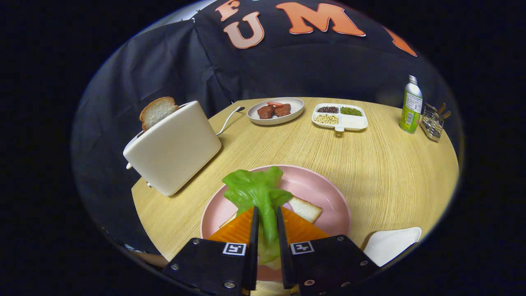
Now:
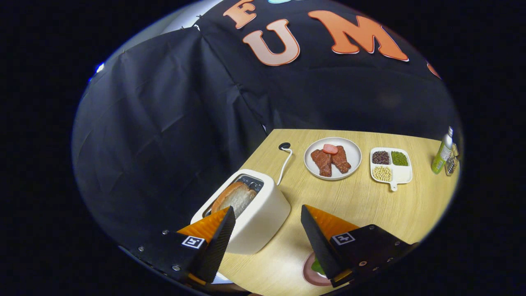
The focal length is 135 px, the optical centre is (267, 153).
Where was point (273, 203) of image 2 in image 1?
[191, 120]
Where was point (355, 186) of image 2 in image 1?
[293, 130]
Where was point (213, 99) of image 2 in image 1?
[190, 77]
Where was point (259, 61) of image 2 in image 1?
[233, 46]
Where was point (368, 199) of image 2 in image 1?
[306, 139]
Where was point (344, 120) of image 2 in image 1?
[302, 92]
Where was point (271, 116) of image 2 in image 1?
[240, 94]
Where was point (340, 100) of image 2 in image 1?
[297, 73]
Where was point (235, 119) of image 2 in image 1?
[206, 95]
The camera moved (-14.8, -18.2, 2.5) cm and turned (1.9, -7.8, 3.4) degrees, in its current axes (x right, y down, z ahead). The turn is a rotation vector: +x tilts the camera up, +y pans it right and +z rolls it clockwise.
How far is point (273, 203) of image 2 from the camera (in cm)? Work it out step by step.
Same point in image 1: (191, 120)
Lens distortion: too large to triangulate
Estimated depth ≈ 25.4 cm
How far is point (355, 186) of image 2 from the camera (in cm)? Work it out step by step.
Same point in image 1: (293, 130)
Lens distortion: too large to triangulate
Estimated depth ≈ 33.3 cm
